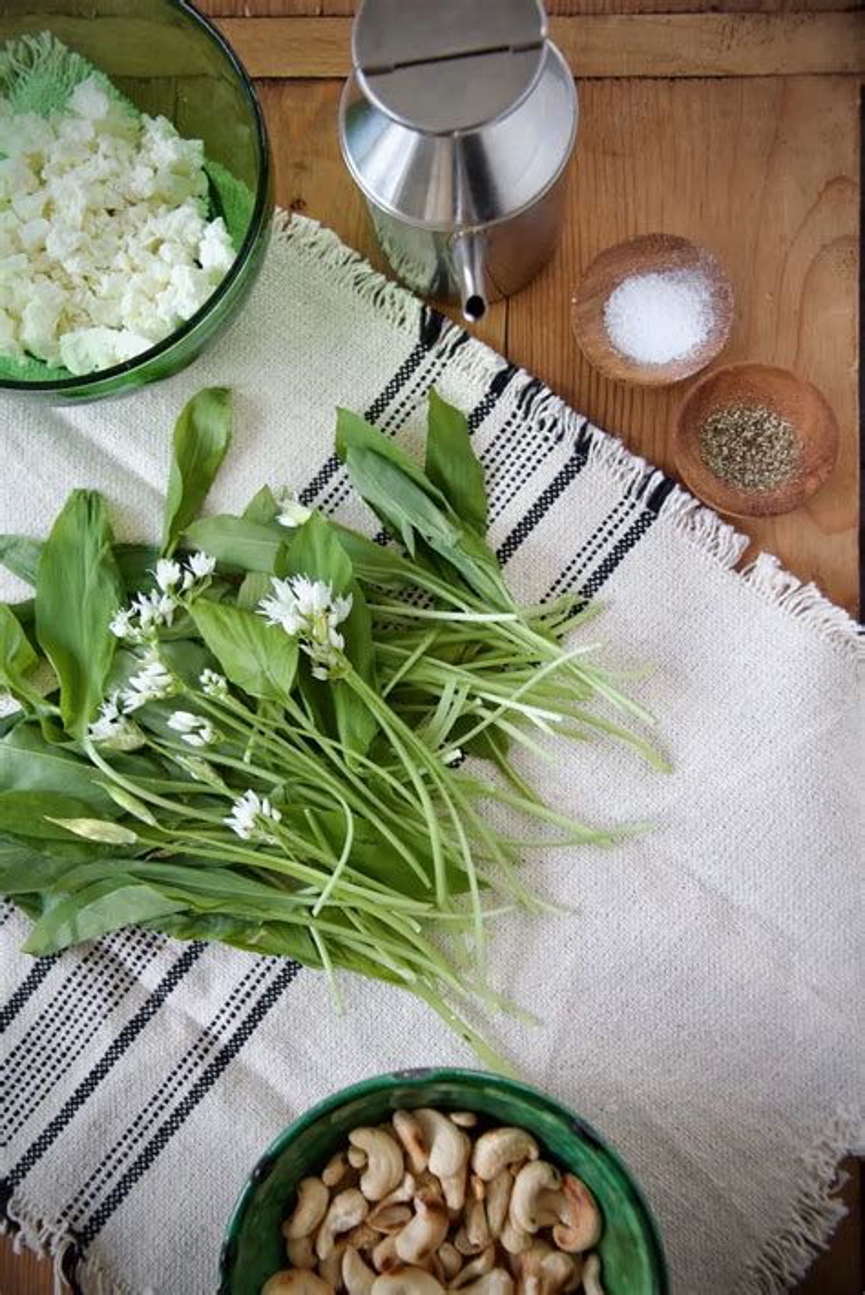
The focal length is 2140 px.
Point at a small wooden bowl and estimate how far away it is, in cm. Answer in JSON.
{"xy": [778, 402], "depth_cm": 84.5}
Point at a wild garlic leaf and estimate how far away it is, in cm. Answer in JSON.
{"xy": [79, 606], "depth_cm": 80.6}
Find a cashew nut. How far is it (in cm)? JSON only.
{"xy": [577, 1217], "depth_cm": 74.7}
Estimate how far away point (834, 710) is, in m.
0.823
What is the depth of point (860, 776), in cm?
82.3
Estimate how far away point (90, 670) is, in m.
0.797
